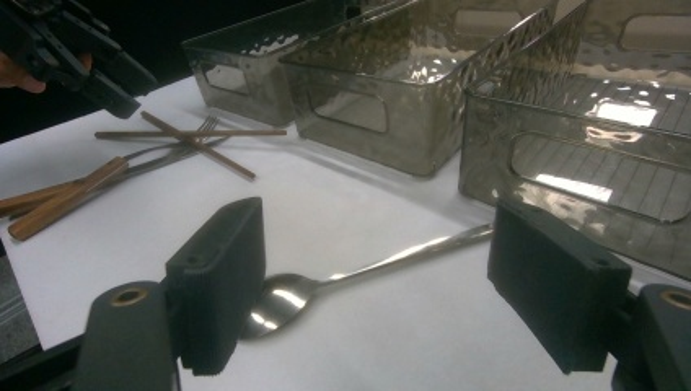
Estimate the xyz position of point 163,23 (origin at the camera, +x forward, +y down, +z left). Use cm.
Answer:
(56.7, -27.7, 29.2)

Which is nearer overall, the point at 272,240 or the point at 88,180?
the point at 272,240

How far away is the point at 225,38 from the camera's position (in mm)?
445

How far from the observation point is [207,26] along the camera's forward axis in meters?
0.601

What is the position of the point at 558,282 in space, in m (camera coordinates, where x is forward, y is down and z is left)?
(0.074, 0.018, -0.045)

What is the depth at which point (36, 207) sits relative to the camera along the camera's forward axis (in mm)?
300

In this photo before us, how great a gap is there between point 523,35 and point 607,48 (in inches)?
4.39

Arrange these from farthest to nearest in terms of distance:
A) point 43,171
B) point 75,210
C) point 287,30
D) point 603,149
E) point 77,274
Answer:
1. point 287,30
2. point 43,171
3. point 75,210
4. point 77,274
5. point 603,149

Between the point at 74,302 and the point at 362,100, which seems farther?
the point at 362,100

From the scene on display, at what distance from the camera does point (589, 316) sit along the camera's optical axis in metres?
0.068

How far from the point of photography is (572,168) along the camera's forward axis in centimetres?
25.2

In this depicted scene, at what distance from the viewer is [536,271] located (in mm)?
81

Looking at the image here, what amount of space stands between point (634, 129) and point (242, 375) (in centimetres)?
21.2

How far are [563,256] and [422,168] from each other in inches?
7.73

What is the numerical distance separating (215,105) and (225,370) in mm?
339

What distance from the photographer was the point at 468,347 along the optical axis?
167 mm

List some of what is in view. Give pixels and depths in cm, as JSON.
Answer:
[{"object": "spoon", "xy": [326, 281], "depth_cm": 20.8}]

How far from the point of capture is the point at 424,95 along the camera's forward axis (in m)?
0.230
